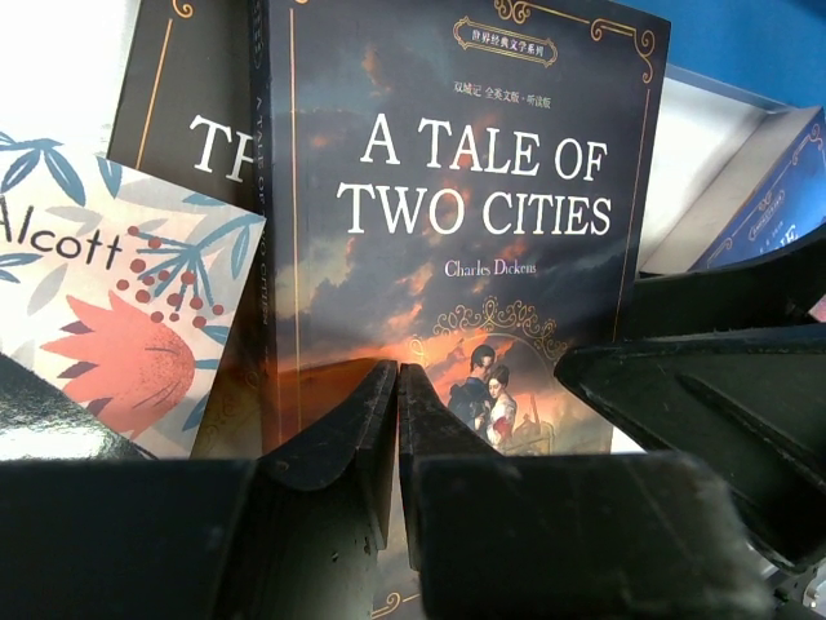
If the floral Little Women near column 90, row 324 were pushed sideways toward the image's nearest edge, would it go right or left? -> left
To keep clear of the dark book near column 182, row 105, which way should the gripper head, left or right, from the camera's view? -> right
